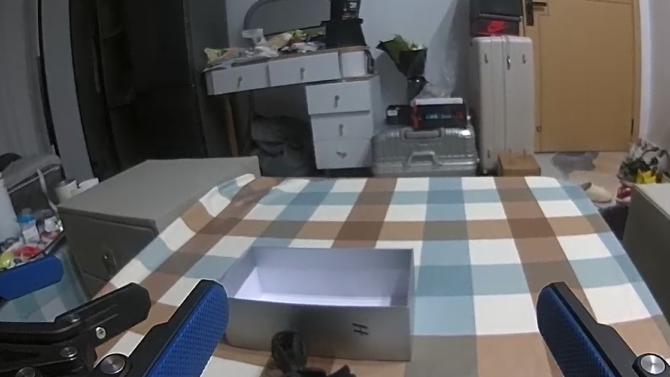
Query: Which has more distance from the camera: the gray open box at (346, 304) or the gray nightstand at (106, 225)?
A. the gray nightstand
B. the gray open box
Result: A
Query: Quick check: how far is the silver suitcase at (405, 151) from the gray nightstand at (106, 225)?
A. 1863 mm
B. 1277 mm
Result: B
